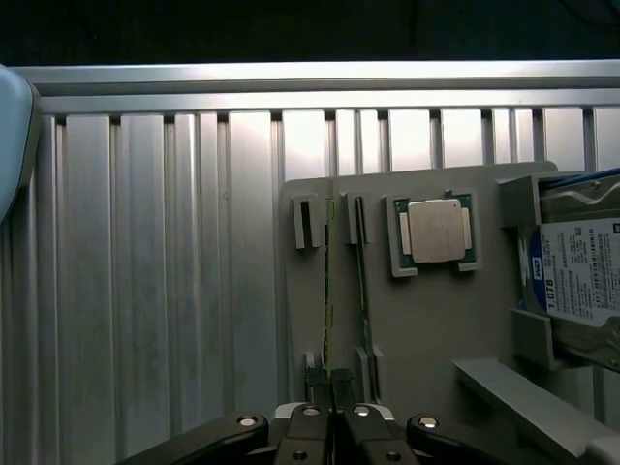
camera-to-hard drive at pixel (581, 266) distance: 0.214 meters
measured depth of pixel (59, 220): 0.277 meters
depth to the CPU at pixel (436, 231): 0.264 meters
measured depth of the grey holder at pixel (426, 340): 0.276 meters
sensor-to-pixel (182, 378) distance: 0.275 meters
